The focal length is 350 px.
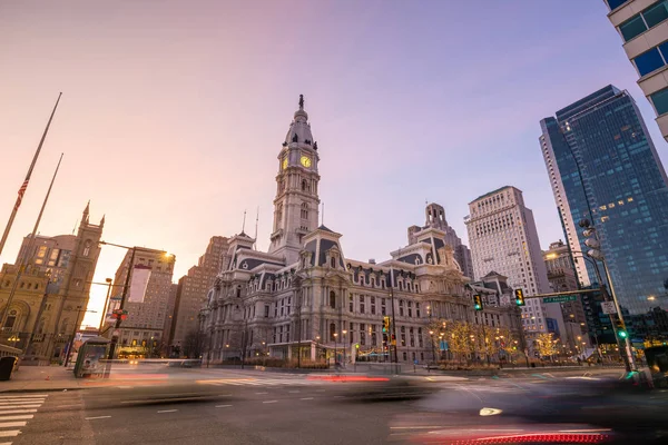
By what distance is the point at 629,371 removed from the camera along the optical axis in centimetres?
2555

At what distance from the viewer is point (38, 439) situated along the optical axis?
7.93m

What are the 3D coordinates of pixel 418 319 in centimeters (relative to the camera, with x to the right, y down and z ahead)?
(1915, 2219, 7906)

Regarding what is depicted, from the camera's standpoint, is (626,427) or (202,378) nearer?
(626,427)

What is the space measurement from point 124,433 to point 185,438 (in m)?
1.84

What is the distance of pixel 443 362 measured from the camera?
174 feet

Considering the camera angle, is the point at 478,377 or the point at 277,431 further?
the point at 478,377

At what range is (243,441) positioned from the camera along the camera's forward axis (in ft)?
26.0

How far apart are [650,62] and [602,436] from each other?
2825cm

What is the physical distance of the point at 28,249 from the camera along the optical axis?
27906 mm

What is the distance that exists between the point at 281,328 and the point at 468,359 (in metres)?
38.6

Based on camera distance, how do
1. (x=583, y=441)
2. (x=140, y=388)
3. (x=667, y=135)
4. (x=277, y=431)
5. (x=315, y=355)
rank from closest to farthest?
(x=583, y=441), (x=277, y=431), (x=140, y=388), (x=667, y=135), (x=315, y=355)

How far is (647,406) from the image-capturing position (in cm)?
1212

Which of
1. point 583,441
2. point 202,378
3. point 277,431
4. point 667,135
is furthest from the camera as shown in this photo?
point 202,378

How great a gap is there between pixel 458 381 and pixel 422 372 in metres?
13.2

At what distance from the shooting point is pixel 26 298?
72.2 metres

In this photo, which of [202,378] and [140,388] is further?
[202,378]

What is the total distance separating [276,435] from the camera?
8430mm

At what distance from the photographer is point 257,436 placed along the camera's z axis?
8.36 metres

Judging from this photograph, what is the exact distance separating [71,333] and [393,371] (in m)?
73.3

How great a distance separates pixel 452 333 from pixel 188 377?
53576mm

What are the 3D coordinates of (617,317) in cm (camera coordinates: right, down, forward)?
(2171, 729, 2659)

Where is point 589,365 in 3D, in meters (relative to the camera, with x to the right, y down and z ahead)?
(54.29, 30.40, 73.75)
